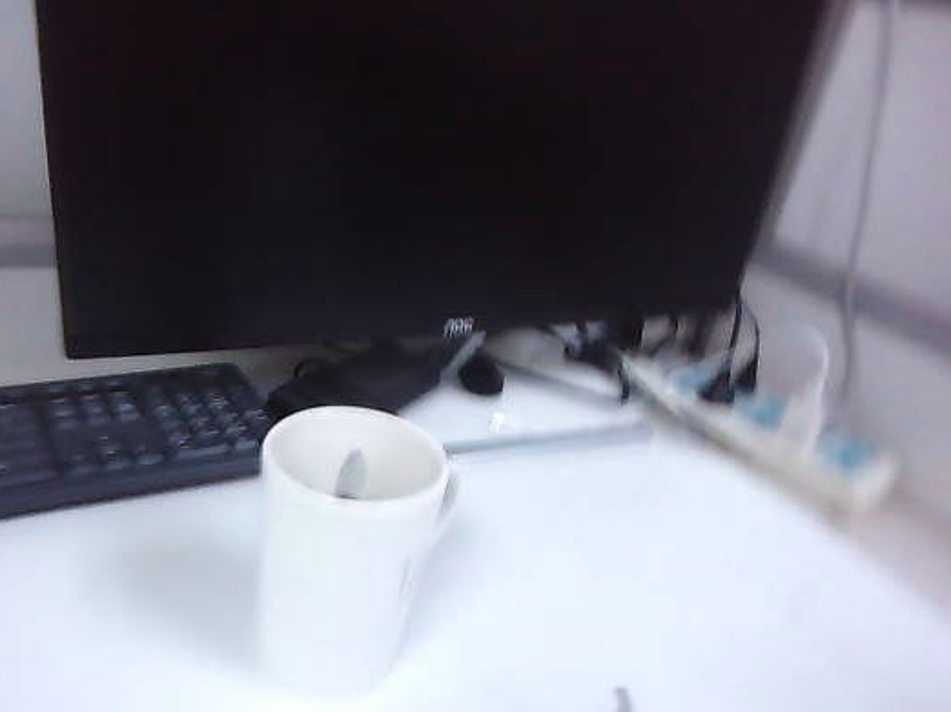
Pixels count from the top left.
Camera distance of the mouse at (481, 376)?
a: 229 cm b: 156 cm c: 107 cm d: 73 cm
d
Would a ruler show the cup at (339, 554) as wider than 10 cm?
a: No b: Yes
a
Compute the real length of the cup at (339, 554).
a: 60 cm b: 29 cm c: 126 cm d: 14 cm
d
